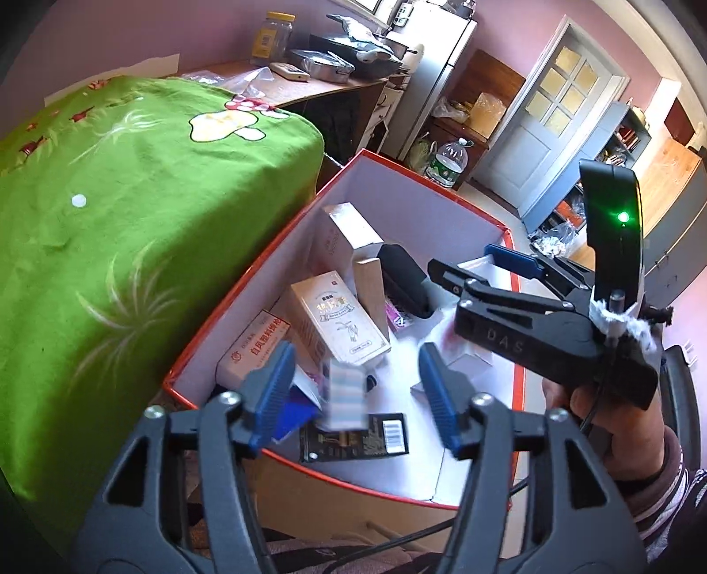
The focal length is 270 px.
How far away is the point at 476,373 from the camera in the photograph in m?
0.208

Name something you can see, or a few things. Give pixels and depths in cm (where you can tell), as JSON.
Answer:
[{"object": "cream carton", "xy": [337, 321], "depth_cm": 23.5}, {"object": "red-rimmed cardboard box", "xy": [248, 305]}, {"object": "small blurred striped packet", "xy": [346, 392]}]

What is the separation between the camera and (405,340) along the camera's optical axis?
0.301 m

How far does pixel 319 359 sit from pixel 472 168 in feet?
6.966

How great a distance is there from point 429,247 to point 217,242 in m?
0.317

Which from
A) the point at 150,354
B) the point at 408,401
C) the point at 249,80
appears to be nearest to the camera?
the point at 150,354

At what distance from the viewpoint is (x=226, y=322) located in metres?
0.163

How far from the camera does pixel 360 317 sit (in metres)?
0.244

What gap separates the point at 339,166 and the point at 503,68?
2.169m

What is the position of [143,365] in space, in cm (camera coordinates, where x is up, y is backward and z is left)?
(-4.3, -9.7, 10.3)

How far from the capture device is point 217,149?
156 millimetres

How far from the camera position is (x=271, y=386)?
0.275 feet

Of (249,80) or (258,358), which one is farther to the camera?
(249,80)

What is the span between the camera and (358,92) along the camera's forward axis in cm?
88.3

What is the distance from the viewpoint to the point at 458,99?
1.810 m

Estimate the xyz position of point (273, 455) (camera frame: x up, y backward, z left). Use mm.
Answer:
(-85, -104, 39)

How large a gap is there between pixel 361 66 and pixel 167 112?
0.639m

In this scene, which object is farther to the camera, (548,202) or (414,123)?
(548,202)
